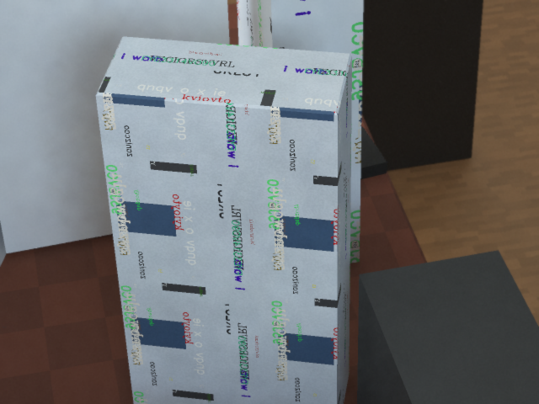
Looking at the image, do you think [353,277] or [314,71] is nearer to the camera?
[314,71]

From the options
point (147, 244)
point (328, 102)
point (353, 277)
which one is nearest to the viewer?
point (328, 102)

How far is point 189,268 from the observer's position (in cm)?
56.7

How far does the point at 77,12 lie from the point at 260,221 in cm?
14.8

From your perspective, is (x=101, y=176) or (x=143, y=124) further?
(x=101, y=176)

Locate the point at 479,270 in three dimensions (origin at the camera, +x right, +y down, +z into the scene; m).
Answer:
(0.080, 0.026, 0.569)

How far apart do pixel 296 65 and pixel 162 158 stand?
0.058 m

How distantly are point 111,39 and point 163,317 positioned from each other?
0.134m

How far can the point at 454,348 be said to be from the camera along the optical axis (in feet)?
1.763

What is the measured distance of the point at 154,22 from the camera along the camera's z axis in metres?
0.648

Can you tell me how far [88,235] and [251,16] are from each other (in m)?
0.135

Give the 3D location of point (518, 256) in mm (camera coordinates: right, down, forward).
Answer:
(350, 76, 2103)

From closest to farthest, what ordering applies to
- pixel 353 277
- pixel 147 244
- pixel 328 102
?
pixel 328 102 < pixel 147 244 < pixel 353 277

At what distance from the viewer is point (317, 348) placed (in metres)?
0.582

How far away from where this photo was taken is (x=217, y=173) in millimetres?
535

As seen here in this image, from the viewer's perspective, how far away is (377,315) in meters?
0.552

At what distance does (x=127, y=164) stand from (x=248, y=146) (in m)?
0.047

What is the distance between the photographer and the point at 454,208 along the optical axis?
2188 millimetres

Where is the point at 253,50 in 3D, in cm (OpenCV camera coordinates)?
(-0.6, -5.5, 54.0)

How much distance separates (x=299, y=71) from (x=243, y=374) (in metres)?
0.136

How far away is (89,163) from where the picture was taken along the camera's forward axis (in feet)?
2.250

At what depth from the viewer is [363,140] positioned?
760 mm
